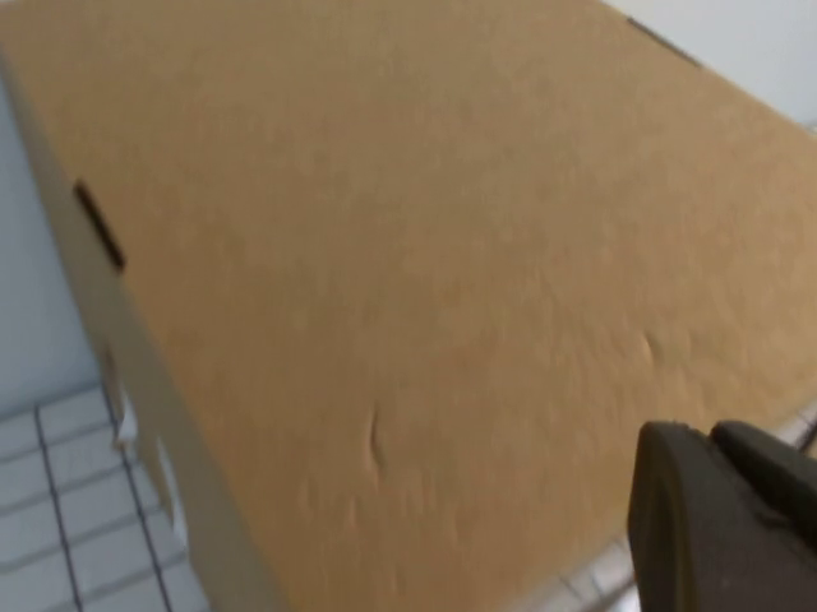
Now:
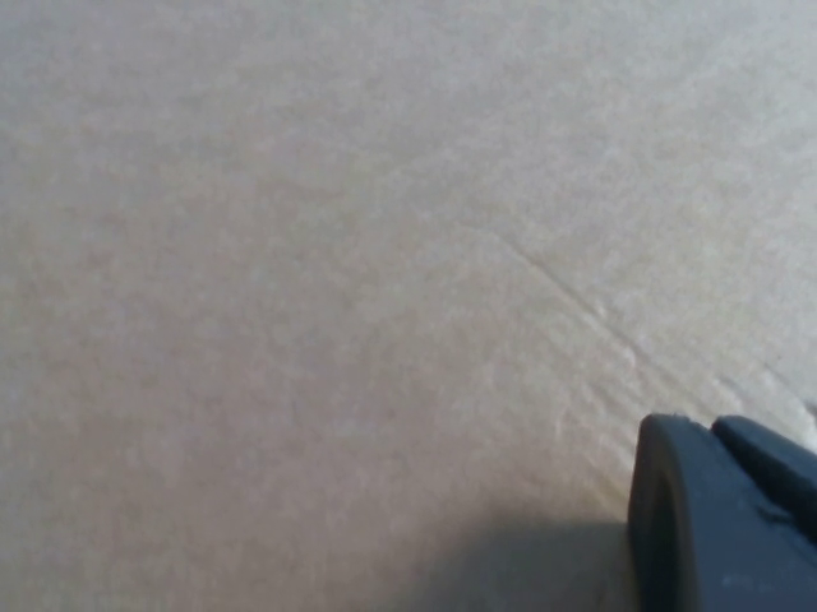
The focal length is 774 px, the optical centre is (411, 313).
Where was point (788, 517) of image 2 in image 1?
on the gripper
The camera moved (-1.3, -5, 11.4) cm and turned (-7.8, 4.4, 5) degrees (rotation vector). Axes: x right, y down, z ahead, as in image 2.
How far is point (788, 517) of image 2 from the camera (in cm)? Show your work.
Same point in image 1: it moves with the camera, so can't triangulate
Estimated depth ≈ 8.9 cm
